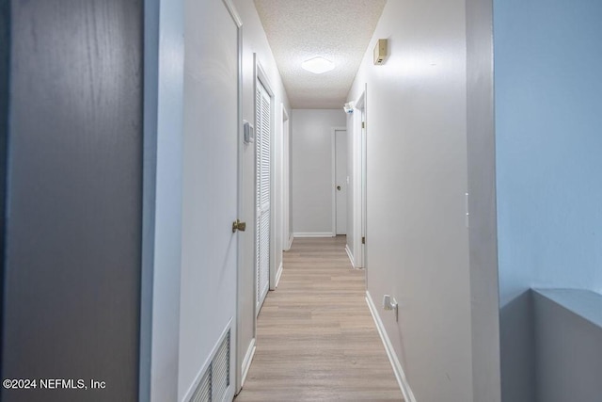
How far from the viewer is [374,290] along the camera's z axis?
101 inches

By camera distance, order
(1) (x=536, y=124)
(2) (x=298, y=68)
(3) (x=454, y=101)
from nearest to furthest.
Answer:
1. (1) (x=536, y=124)
2. (3) (x=454, y=101)
3. (2) (x=298, y=68)

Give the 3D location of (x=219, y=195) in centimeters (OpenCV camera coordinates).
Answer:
(-36, -2, 136)

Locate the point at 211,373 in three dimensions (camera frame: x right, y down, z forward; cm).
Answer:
(-37, 70, 127)

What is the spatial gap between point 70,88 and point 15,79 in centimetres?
7

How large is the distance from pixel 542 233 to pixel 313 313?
2.18 metres

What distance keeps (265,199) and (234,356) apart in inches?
59.8

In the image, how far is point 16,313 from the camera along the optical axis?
0.35 metres

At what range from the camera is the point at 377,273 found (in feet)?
8.08

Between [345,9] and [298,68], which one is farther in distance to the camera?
[298,68]

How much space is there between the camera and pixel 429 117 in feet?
4.27

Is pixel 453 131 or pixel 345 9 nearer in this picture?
pixel 453 131

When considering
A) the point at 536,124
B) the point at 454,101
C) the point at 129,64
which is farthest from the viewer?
the point at 454,101

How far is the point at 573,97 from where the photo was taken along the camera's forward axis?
703mm

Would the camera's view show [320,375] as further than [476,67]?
Yes

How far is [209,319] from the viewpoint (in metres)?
1.22

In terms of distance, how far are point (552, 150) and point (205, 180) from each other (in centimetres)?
104

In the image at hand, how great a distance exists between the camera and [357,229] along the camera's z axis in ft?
12.6

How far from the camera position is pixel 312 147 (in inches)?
236

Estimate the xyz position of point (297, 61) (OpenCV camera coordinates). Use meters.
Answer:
(-0.04, -1.51, 3.37)

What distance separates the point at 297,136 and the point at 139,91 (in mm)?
5504

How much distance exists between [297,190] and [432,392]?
4883 mm

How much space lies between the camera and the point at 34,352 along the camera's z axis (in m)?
0.37
